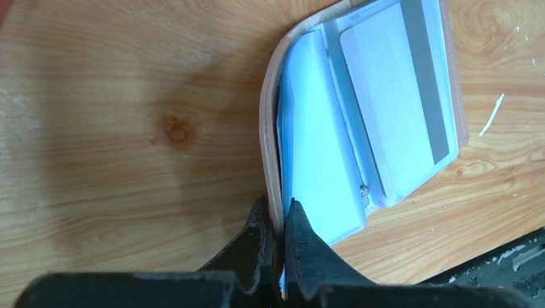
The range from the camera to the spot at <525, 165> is 0.27 m.
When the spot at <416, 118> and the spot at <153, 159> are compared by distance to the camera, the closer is the spot at <153, 159>.
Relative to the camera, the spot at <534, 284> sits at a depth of 0.33 m.
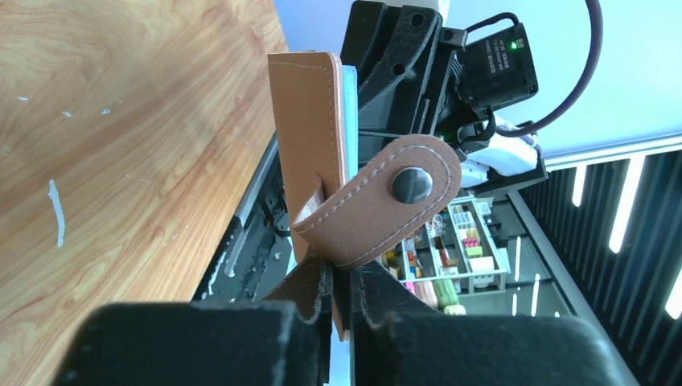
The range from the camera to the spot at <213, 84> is 0.34 m.
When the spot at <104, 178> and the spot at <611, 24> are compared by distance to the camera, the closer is the spot at <104, 178>.
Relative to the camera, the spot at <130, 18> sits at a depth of 0.24 m.
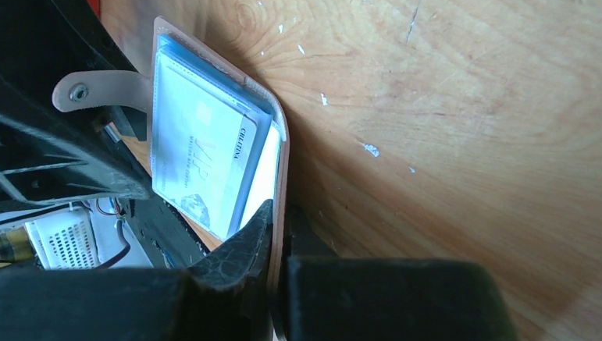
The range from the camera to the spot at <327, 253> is 0.09 m.
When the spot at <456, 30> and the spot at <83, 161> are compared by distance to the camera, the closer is the spot at <456, 30>.
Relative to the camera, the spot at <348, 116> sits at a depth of 0.12 m.
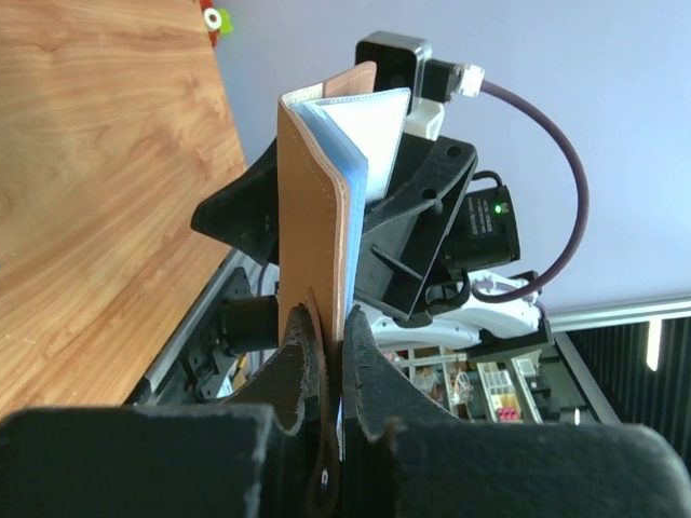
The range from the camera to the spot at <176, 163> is 0.49 m.
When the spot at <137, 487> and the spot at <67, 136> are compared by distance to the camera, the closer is the spot at <137, 487>.
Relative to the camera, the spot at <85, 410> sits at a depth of 0.03 m.
